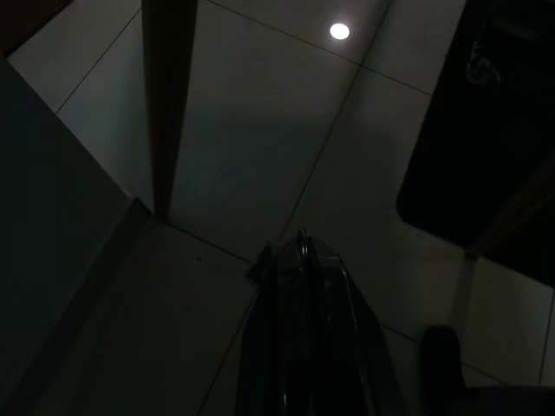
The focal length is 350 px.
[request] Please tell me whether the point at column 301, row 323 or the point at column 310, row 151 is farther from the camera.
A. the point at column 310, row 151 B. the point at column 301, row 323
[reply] A.
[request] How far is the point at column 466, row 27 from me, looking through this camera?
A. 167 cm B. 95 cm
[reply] B.
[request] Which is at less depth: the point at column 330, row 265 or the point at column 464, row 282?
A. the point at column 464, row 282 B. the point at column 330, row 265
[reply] B.
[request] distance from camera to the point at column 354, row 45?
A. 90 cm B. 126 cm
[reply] A.
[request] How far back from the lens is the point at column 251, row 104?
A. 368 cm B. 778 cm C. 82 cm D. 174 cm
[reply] C.
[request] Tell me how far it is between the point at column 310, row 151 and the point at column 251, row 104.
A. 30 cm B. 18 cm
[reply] B.
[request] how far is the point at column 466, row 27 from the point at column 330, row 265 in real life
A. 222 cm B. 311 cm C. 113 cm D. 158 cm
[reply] C.
